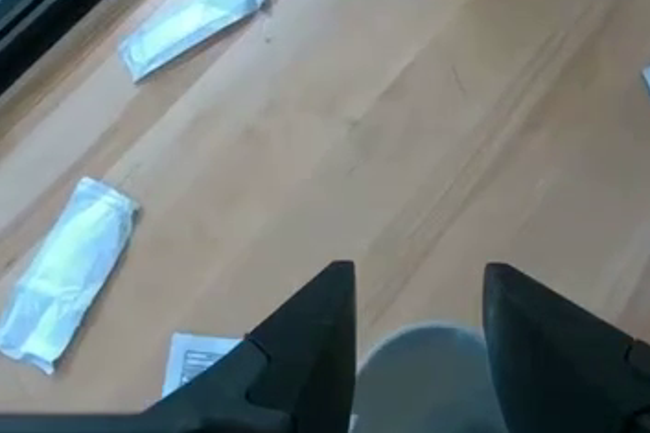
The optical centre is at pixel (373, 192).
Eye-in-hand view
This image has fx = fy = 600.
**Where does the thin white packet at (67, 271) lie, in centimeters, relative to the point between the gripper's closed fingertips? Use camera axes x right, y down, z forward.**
(-15.5, 1.9, 17.3)

